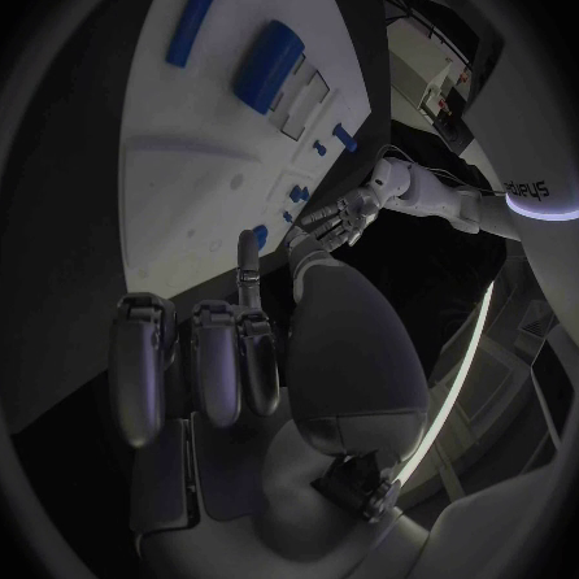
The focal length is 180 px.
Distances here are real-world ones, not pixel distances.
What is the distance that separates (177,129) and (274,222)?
266 mm

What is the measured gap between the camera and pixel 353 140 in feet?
0.757

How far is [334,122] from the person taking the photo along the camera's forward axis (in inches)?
8.77

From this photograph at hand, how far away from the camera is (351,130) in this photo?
279mm

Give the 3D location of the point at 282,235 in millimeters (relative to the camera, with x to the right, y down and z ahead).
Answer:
(-18, -112, 447)

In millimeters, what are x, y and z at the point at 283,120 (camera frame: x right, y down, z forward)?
(-4, -141, 150)

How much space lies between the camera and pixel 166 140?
96 mm

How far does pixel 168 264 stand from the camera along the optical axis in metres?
0.194

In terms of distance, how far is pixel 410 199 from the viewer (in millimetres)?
357

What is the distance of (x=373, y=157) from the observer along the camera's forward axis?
0.503 m

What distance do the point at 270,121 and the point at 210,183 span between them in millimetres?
86

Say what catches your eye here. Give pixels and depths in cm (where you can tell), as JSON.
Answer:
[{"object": "board", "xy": [181, 172], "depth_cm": 11.5}, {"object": "cylinder", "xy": [268, 57]}]

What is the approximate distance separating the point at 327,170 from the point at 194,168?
1.023ft

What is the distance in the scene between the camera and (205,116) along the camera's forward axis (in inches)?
4.16

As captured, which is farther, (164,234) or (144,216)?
(164,234)

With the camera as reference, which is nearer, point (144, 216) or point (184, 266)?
point (144, 216)

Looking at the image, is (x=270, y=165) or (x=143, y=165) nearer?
(x=143, y=165)

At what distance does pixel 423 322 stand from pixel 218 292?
44.45 inches
